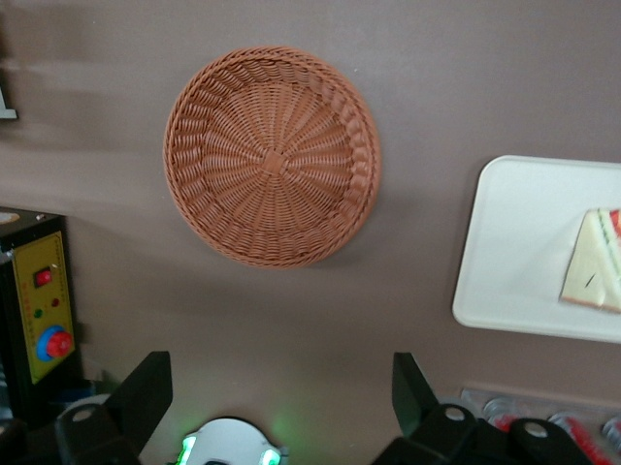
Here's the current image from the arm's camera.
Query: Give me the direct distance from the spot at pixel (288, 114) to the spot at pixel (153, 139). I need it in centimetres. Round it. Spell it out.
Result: twenty-one centimetres
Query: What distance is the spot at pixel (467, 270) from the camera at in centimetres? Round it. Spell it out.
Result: fifty-seven centimetres
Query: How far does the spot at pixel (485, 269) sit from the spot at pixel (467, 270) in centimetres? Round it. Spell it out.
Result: three centimetres
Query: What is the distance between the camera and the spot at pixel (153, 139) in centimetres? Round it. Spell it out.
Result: fifty-six centimetres
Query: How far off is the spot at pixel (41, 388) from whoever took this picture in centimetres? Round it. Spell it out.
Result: sixty-two centimetres
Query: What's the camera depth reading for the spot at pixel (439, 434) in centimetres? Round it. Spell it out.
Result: ten centimetres
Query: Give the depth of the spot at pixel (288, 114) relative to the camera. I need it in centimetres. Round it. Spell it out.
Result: fifty-two centimetres
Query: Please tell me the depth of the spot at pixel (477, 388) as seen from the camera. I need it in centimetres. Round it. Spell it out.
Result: sixty-four centimetres
